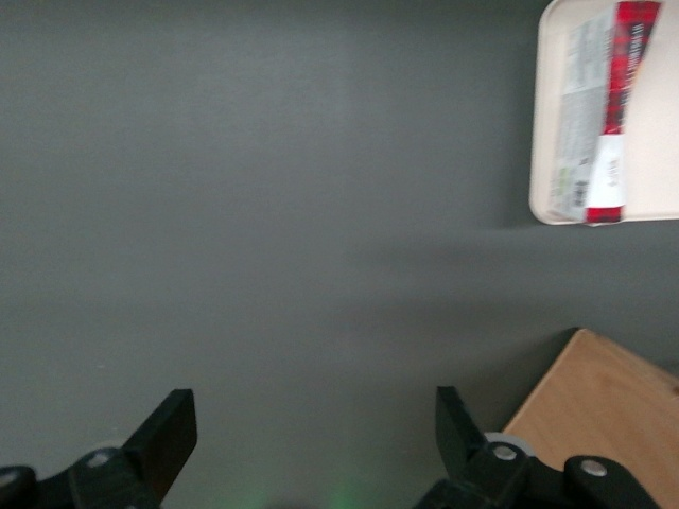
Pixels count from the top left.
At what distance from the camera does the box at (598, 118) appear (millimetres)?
417 mm
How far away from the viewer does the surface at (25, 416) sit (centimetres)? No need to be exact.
67 cm
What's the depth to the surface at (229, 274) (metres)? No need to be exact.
0.58 m
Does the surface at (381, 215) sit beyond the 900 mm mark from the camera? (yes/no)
No
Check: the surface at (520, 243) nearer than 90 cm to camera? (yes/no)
Yes
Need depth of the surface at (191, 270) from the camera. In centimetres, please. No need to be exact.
58 cm
